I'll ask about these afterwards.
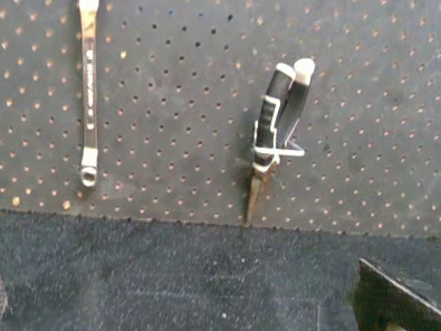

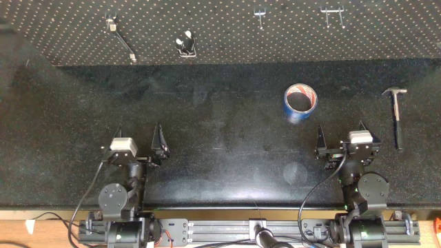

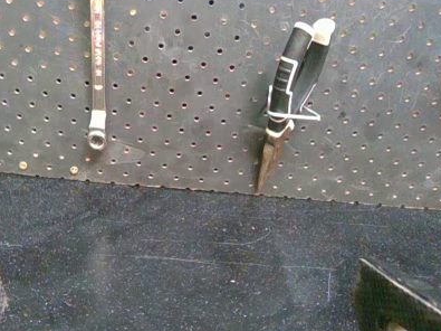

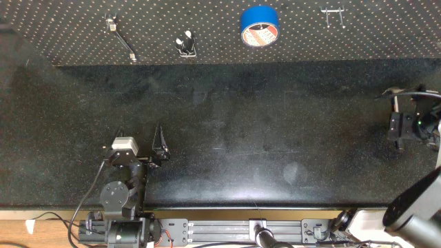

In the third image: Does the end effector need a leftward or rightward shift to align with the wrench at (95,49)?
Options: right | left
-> left
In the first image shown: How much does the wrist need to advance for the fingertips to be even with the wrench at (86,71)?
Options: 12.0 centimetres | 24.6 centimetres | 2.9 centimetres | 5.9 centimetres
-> 24.6 centimetres
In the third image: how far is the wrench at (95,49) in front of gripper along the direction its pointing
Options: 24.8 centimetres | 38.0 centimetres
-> 24.8 centimetres
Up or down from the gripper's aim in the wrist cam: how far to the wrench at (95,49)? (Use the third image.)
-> up 1.3 centimetres
